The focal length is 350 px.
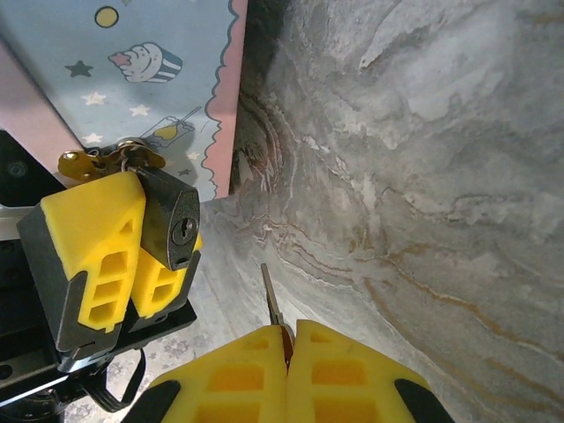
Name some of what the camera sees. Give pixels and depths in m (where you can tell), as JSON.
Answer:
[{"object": "key", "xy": [272, 300]}, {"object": "padlock", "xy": [173, 217], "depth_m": 0.124}]

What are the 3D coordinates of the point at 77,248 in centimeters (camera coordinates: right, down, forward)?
(-7.0, 1.3, 11.6)

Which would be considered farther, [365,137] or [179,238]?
[179,238]

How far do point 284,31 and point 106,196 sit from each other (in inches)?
3.40

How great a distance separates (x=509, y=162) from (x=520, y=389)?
0.04 m

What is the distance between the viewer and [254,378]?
0.07 metres

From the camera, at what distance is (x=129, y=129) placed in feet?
0.39

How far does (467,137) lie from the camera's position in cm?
6.5

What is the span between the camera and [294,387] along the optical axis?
6.1 cm

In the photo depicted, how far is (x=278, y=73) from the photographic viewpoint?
5.11 inches

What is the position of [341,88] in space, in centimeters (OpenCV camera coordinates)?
(1.6, -3.5, 9.7)

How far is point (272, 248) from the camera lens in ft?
0.56

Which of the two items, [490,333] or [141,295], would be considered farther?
[141,295]

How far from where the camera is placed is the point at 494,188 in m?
0.06

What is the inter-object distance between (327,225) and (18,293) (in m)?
0.14

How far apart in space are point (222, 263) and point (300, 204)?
6.62 inches

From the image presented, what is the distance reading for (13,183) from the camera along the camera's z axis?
17.5cm

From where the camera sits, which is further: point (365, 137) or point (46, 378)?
point (46, 378)
